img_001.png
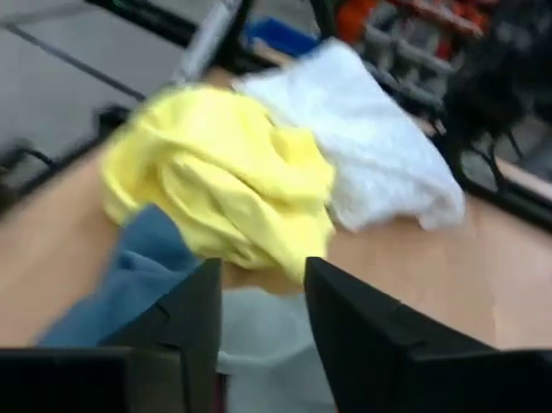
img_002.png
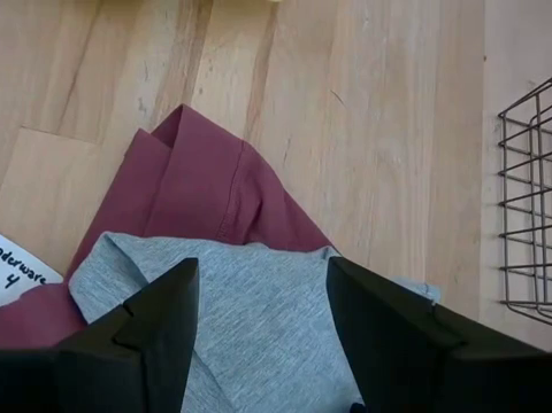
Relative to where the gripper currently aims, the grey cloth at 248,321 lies 0.1 cm to the left and 4.9 cm down.
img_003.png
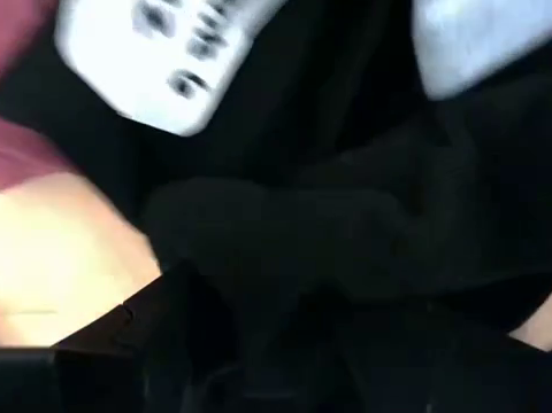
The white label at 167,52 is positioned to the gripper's left.
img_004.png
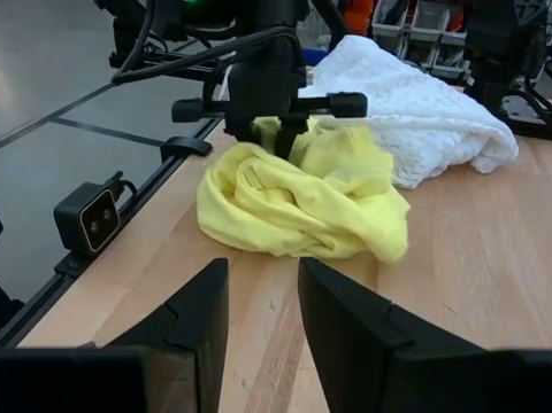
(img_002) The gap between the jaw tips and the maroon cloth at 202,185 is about 11.7 cm.
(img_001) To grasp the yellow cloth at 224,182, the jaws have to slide left.
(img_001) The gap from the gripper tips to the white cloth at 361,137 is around 33.7 cm.
